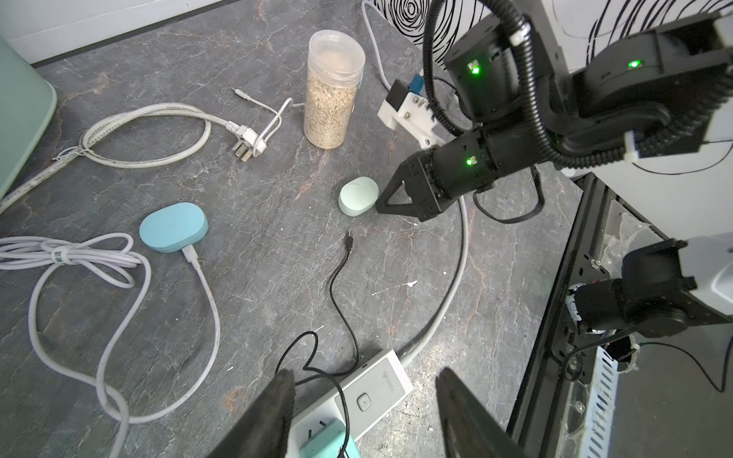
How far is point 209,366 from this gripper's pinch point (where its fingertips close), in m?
0.20

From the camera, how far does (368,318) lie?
0.31 meters

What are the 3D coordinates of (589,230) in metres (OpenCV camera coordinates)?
(0.415, -0.001, 0.474)

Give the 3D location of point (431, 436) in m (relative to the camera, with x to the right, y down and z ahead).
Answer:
(0.074, 0.213, 0.284)

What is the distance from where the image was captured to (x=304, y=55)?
17.57 inches

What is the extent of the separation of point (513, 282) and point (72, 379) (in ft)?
1.69

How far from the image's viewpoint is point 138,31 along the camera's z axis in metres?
0.38

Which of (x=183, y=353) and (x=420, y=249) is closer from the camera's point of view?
(x=183, y=353)

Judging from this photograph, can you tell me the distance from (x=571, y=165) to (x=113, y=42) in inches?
22.49

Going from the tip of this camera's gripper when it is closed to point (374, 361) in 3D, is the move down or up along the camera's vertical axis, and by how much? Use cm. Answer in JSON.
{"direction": "down", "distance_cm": 7.9}

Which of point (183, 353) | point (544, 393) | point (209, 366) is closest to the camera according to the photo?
point (209, 366)

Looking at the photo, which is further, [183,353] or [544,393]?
[544,393]

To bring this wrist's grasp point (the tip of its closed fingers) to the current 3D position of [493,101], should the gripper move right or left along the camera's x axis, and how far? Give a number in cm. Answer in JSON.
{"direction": "right", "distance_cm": 10.9}

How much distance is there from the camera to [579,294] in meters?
0.38

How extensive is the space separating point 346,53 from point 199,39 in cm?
27.3

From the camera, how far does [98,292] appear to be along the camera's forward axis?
0.823 feet

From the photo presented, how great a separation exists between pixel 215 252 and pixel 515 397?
40.3 centimetres

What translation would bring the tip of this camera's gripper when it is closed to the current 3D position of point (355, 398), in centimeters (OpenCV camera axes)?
(-0.9, 10.3, 15.5)

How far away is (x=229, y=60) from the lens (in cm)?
39.8

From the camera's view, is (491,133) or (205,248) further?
(205,248)

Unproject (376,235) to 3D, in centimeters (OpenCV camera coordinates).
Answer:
(1.7, 0.6, 35.8)

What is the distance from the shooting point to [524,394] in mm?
330

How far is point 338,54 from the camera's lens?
29.0 cm

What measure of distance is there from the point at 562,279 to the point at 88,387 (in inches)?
23.52

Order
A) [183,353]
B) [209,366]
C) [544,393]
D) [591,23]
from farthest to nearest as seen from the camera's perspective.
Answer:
[591,23] > [544,393] > [183,353] > [209,366]

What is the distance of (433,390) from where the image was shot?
0.30m

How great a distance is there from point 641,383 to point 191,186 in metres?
0.68
